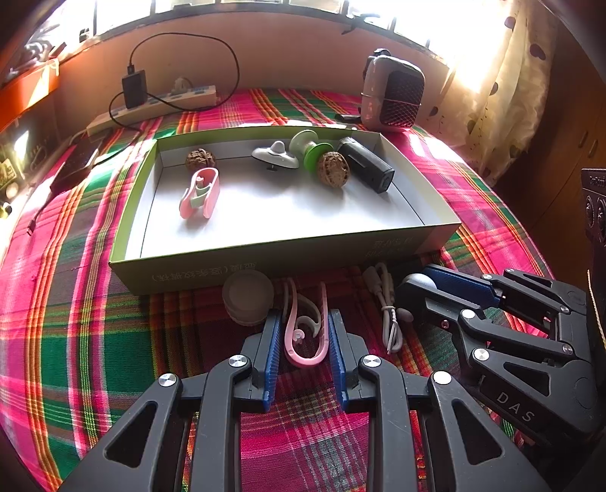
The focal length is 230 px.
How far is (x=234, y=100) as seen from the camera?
0.346m

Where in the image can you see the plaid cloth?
(76, 341)

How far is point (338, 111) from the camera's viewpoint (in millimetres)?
367

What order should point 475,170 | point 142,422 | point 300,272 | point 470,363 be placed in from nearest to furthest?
point 142,422 → point 470,363 → point 300,272 → point 475,170

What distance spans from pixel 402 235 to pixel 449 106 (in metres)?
0.734

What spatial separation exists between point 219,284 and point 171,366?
0.057 meters

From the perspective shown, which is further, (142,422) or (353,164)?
(353,164)

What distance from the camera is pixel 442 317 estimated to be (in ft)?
0.333

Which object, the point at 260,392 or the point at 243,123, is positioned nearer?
the point at 260,392

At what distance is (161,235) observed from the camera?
0.147 metres

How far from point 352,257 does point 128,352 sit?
0.151 meters

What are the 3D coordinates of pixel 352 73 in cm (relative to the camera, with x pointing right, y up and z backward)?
(12.2, 45.2, -43.5)

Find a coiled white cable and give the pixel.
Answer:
(388, 310)

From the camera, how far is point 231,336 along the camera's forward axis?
4.69 inches

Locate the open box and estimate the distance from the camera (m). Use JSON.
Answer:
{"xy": [265, 261], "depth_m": 0.125}

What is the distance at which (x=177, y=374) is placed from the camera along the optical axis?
0.100 meters

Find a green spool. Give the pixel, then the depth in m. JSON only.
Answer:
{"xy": [309, 150], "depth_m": 0.200}

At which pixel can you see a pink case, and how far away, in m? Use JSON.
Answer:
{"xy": [201, 193], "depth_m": 0.163}

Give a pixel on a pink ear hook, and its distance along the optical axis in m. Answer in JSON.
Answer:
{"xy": [298, 334], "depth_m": 0.114}

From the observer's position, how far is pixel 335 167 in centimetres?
18.5

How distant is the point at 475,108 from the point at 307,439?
85.0 centimetres

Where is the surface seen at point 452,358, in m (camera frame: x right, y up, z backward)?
(0.103, -0.069, -0.125)

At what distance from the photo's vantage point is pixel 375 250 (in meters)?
0.147
